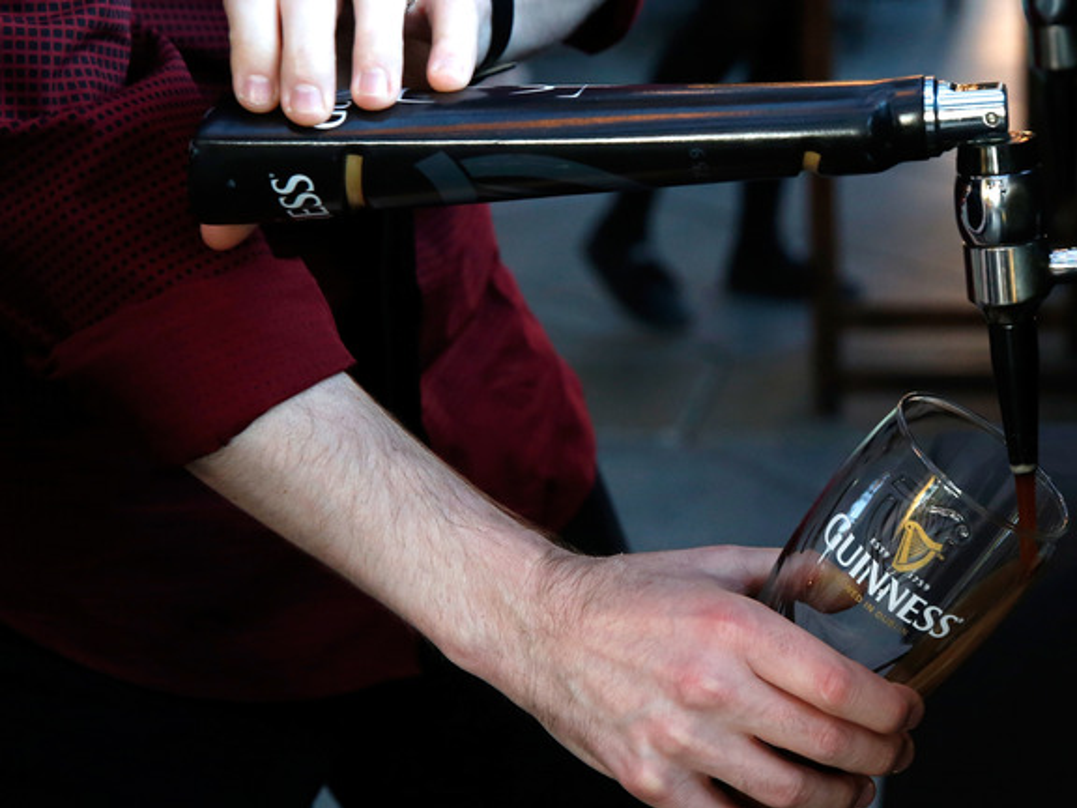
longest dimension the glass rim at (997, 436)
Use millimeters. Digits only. 91
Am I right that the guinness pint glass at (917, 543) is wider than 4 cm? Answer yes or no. Yes
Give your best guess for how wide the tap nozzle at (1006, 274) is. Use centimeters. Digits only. 3.2
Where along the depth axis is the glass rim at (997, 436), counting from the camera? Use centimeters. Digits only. 94.2
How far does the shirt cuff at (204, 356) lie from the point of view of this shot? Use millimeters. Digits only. 959
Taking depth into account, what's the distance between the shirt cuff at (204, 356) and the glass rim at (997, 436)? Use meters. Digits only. 0.346
